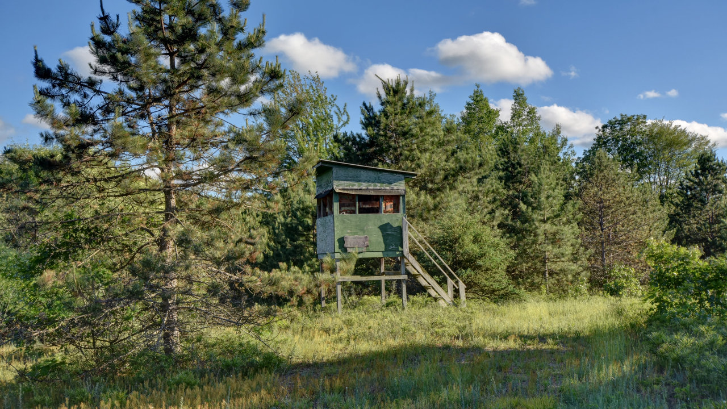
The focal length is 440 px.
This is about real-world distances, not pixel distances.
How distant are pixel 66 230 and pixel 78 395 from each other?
14.1 ft

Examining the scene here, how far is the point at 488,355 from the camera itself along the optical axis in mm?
9180

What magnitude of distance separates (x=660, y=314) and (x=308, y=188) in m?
17.3

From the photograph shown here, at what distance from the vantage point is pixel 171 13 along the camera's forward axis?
9.11 m

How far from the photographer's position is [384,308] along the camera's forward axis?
1722 centimetres

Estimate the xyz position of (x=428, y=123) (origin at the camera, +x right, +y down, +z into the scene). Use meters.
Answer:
(3.32, -4.13, 22.44)

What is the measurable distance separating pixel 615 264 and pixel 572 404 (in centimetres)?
1604

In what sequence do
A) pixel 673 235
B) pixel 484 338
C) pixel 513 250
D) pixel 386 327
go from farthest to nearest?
pixel 673 235 → pixel 513 250 → pixel 386 327 → pixel 484 338

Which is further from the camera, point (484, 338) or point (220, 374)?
point (484, 338)

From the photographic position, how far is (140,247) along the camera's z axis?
31.5 ft

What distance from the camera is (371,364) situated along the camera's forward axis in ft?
29.9

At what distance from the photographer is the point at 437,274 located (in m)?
20.2

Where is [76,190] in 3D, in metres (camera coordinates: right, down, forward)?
(-5.91, -0.30, 9.05)

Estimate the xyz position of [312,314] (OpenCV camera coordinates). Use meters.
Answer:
(-1.97, 4.25, 17.00)

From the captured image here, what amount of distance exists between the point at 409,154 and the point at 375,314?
29.2 feet

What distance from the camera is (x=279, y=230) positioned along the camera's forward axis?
2333 centimetres

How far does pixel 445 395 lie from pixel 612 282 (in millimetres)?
14832

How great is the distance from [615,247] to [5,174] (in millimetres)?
27160

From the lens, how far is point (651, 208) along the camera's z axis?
28125 millimetres

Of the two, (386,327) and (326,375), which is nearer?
(326,375)

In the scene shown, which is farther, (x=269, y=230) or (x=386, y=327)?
(x=269, y=230)

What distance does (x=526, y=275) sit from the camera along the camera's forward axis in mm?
23656

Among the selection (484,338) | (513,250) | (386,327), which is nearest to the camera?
(484,338)
